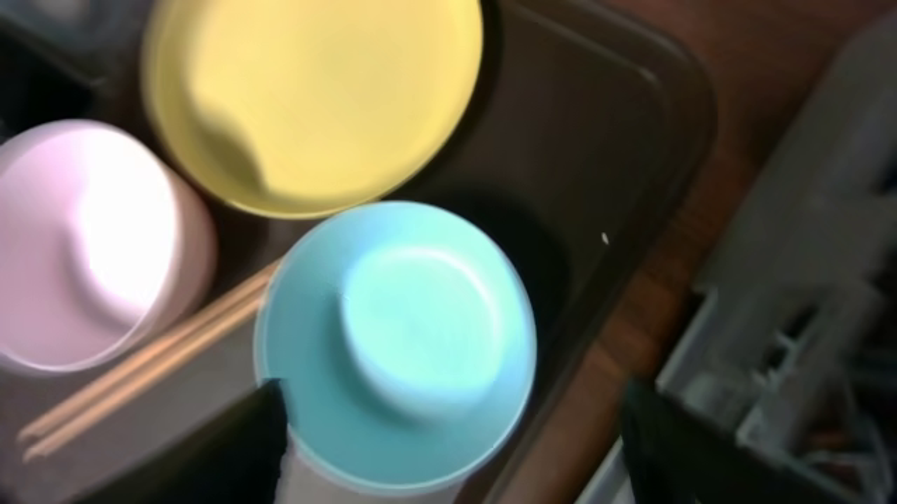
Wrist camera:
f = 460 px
Query: Please report the distance between the fingertips and the yellow plate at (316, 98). (Unit: mm) Answer in a sentence.
Result: Right now, the yellow plate is 206 mm from the gripper tips.
Query: In which lateral direction, left or right, does the chopsticks sit relative to the gripper? Answer in a sentence.
Result: To reach the chopsticks, the hand has to go left.
Query: The light blue bowl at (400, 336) closer than 70 mm to the fingertips? Write 1 for yes and 0 for no.
Result: 0
Query: In the approach direction, what's the distance between the fingertips and the chopsticks, in mm? Answer in a sentence.
Result: Looking down the gripper's axis, the fingertips are behind the chopsticks by 123 mm.
